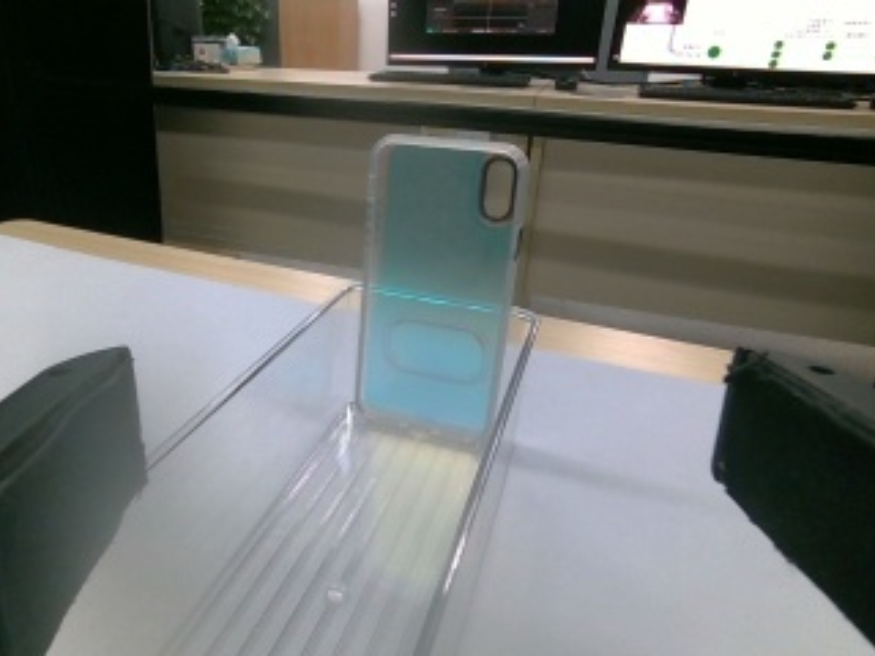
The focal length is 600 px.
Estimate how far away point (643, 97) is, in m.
1.378
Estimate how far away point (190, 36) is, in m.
2.000
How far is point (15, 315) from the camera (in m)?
0.430
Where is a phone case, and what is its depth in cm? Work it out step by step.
Pixel: (447, 293)
Edges: (428, 430), (452, 141)
Apparent size = √((452 − 428)² + (430 − 141)²) = 290 px
True size ≈ 14.8 cm
Depth = focal length × true size ÷ apparent size = 600 × 14.8 ÷ 290 = 30.6 cm
